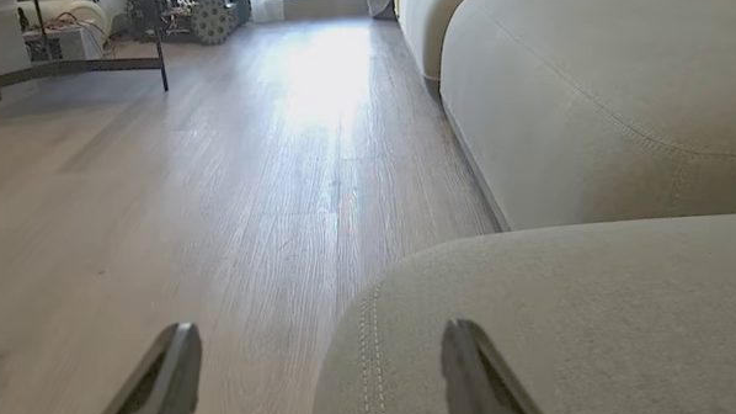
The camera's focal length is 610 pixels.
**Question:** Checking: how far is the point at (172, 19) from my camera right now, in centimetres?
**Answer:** It's 306.9 centimetres away.

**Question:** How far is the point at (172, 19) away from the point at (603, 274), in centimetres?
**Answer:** About 312.2 centimetres, straight-line.

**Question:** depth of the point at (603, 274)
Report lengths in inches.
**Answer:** About 12.6 inches from the camera.

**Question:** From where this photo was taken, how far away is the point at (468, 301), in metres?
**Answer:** It's roughly 0.317 metres from the lens.

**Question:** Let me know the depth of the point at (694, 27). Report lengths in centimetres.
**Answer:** 85.4 centimetres, roughly.

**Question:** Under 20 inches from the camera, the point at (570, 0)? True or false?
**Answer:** False

